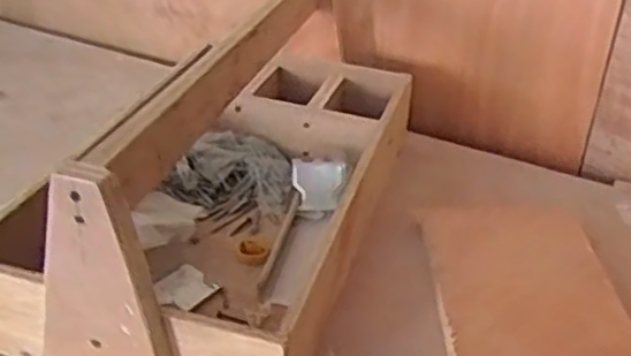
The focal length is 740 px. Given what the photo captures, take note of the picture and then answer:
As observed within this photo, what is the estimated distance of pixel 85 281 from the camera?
503 millimetres

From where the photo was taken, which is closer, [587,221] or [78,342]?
[78,342]

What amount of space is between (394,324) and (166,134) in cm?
25.9

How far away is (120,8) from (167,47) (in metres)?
0.138

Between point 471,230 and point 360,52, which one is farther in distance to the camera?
point 360,52

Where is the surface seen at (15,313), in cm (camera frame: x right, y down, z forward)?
(-22.7, 10.3, 57.2)

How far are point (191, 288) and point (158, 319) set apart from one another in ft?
0.525

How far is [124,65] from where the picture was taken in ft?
3.571

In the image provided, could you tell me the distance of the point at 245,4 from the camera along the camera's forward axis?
1046 mm

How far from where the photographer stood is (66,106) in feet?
3.203

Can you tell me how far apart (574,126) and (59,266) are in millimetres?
615

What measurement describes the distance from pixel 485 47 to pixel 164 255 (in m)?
0.446

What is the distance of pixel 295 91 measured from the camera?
3.025 feet

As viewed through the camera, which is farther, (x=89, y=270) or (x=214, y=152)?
(x=214, y=152)

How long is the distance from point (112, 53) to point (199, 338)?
2.225 feet

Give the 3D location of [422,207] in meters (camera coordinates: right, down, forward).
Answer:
(0.114, 0.032, 0.794)

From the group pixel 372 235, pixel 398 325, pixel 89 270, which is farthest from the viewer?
pixel 372 235

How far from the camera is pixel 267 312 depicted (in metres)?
0.635

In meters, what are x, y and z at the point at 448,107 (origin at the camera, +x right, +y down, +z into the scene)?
(0.165, -0.087, 0.916)

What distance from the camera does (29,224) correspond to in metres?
0.605

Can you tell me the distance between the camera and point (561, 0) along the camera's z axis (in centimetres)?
81.8

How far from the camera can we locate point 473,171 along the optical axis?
869mm

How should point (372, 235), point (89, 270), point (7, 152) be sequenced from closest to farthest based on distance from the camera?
1. point (89, 270)
2. point (372, 235)
3. point (7, 152)
